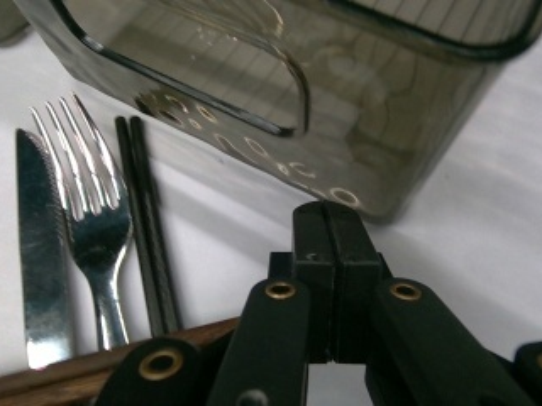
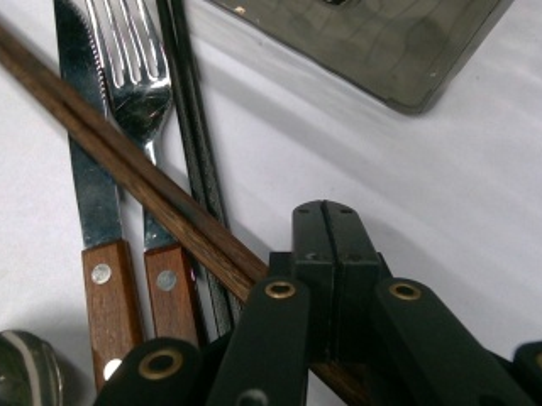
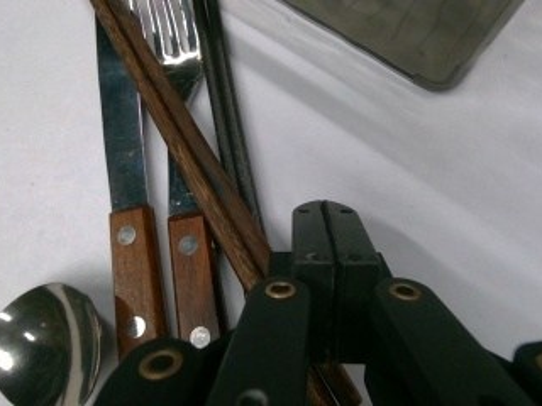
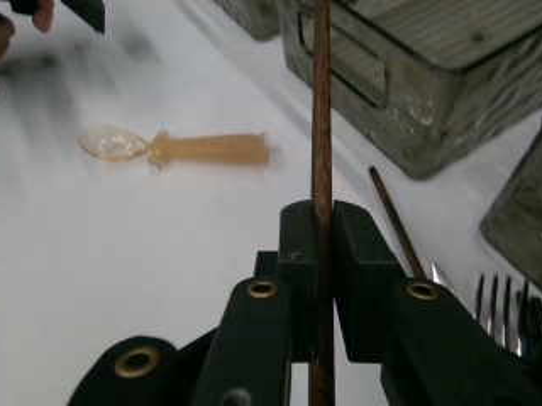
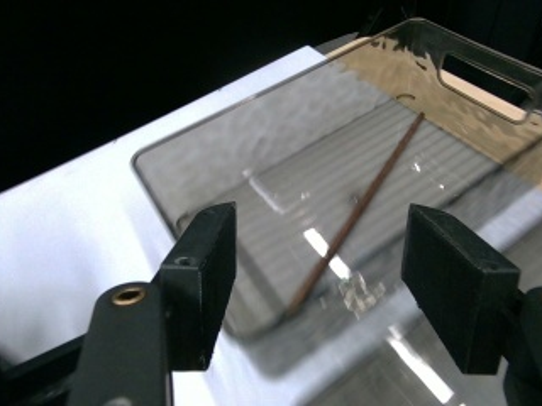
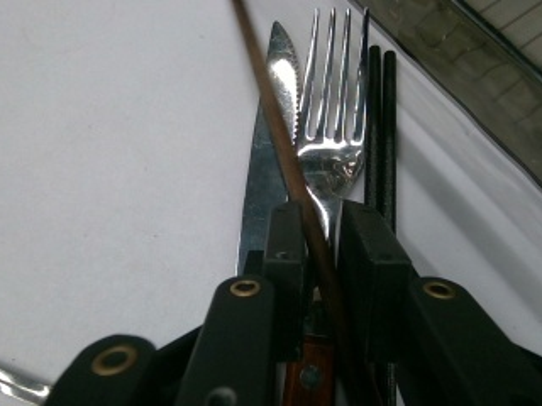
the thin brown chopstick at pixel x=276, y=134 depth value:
12.6 cm.
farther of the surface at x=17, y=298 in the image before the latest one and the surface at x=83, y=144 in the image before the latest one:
The surface at x=83, y=144 in the image before the latest one.
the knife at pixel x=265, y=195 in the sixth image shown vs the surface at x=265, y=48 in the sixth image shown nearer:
The knife at pixel x=265, y=195 in the sixth image shown.
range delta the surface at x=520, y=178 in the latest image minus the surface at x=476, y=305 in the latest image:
5.6 cm.
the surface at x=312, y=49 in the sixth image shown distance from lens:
13.9 cm.
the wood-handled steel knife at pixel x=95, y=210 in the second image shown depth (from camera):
12.0 cm.
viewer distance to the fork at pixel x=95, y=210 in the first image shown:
13.3 cm.
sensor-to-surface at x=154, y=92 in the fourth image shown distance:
29.7 cm.
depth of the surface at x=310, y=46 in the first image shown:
7.1 cm.
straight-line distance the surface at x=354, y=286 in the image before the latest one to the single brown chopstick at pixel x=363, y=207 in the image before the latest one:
11.2 cm.
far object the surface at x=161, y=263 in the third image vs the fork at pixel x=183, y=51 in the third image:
The fork at pixel x=183, y=51 in the third image.
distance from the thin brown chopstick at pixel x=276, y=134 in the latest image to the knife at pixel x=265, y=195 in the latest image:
2.2 cm.
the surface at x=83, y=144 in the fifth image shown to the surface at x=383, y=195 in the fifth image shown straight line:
100.1 cm.
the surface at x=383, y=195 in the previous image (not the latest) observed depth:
28.9 cm.
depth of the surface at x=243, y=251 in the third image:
11.1 cm.
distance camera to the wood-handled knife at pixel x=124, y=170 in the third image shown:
12.5 cm.
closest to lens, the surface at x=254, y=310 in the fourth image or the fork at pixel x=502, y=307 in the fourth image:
The surface at x=254, y=310 in the fourth image.
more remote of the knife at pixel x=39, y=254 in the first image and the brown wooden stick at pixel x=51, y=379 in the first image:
The knife.
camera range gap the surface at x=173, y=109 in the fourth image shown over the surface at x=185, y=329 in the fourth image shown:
9.7 cm.
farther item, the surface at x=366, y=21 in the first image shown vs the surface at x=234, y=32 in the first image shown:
The surface at x=234, y=32 in the first image shown.
